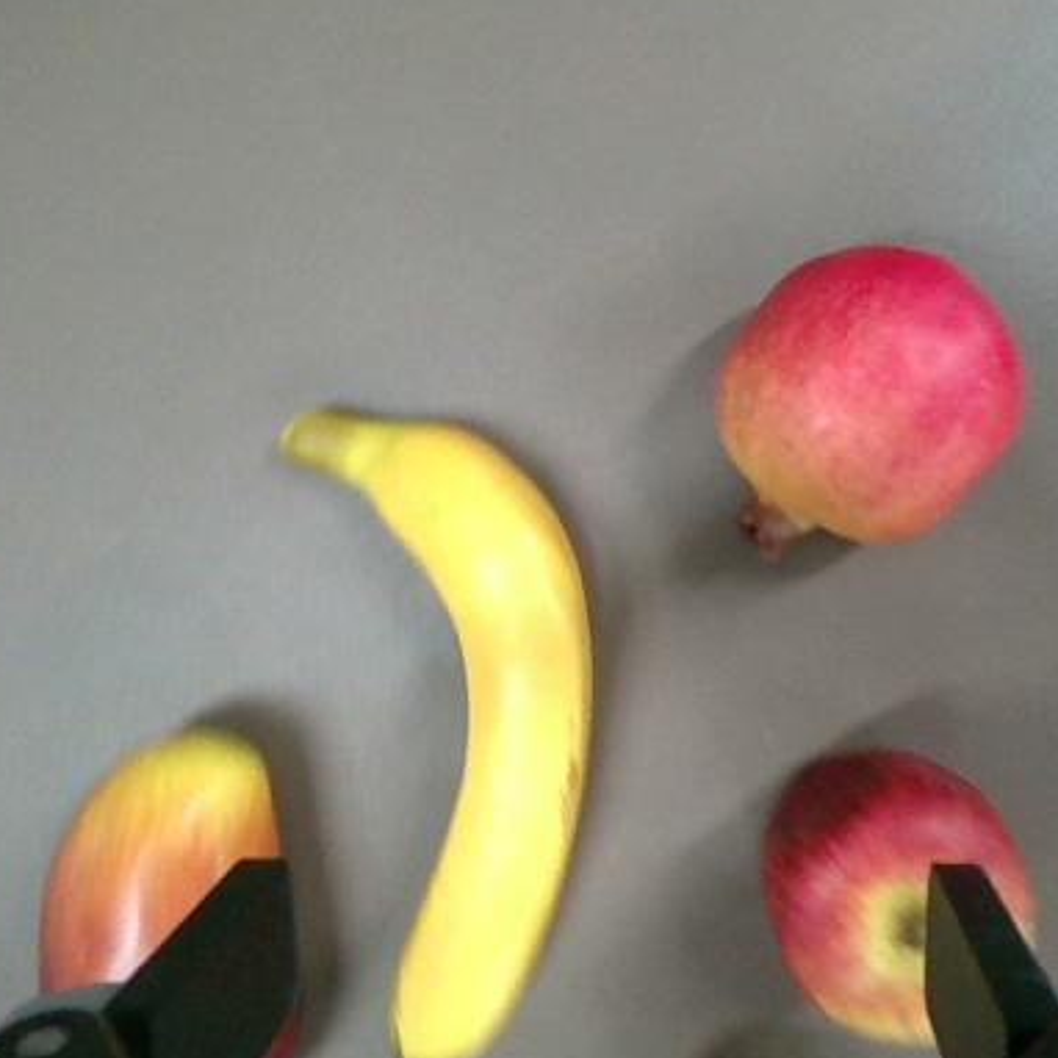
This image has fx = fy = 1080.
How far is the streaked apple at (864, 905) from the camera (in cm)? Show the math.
Actual size: about 6.7 cm
Edge pixels: (793, 981), (976, 788)
Size in pixels = sqrt((976 - 793)^2 + (981 - 788)^2) = 266 px
Distance = focal length * actual size / size in pixels = 1080 * 6.7 / 266 = 27.2 cm
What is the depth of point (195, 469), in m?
0.318
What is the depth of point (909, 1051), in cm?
33.2
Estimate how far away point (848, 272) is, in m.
0.258
